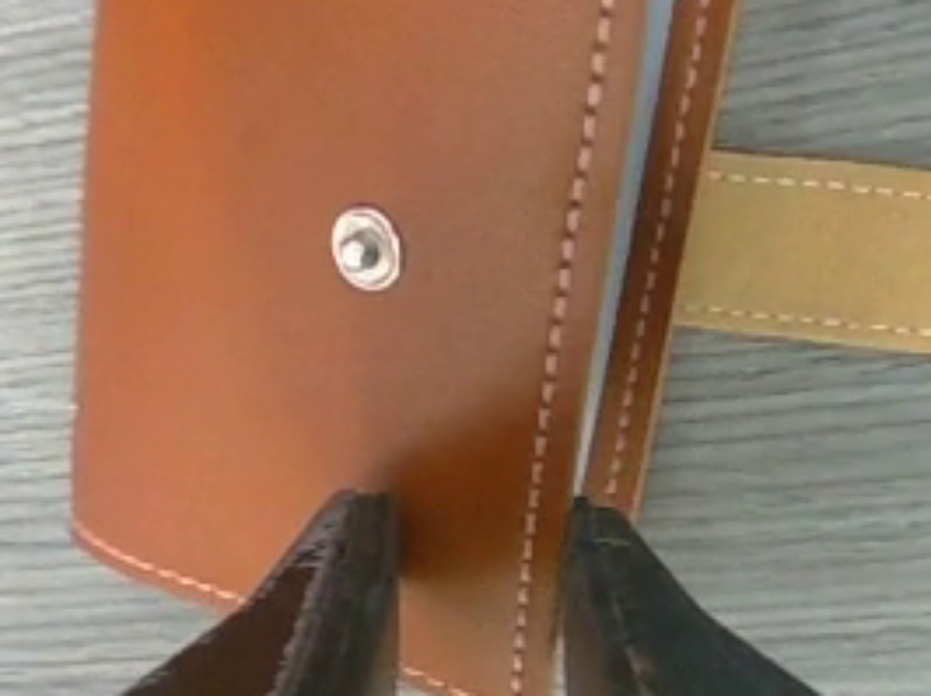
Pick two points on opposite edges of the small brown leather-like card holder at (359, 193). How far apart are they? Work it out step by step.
Physical size ≈ 6.9 cm
Edges: (90, 163), (684, 231)
Size in pixels = √((684 - 90)² + (231 - 163)²) = 598 px
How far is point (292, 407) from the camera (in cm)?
15.5
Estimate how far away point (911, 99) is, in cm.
15.4
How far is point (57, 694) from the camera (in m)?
0.209
